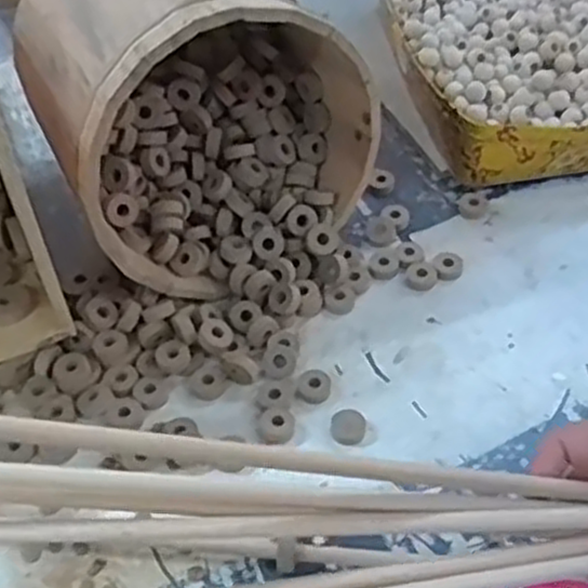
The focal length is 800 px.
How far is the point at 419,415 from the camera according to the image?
1.887 feet

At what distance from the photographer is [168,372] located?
1.974ft

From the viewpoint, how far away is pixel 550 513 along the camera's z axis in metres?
0.386

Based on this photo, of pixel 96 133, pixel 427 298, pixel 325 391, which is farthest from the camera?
pixel 427 298

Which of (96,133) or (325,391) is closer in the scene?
(96,133)

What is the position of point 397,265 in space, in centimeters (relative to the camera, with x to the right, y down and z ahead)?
(8.8, -2.3, 67.3)

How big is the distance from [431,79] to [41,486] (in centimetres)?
54.1

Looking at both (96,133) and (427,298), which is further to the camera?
(427,298)

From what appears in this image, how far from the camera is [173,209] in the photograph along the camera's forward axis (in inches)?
25.16

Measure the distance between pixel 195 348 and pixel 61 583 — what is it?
0.190 m

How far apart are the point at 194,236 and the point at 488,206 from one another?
0.868 ft

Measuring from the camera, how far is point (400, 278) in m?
0.665

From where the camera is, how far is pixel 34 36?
628 mm

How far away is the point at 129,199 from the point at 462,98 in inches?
12.31

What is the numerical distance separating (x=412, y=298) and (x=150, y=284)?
0.209 m

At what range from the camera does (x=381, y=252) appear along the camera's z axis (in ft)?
2.241

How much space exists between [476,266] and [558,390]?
0.137 meters

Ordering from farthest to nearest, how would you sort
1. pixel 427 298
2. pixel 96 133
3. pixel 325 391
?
pixel 427 298
pixel 325 391
pixel 96 133

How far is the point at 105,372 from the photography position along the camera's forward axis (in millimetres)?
609

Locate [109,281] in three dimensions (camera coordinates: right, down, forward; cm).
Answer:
(-14.7, -0.9, 65.7)

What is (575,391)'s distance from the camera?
0.582 metres

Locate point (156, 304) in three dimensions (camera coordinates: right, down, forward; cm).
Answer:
(-10.6, 0.9, 62.9)
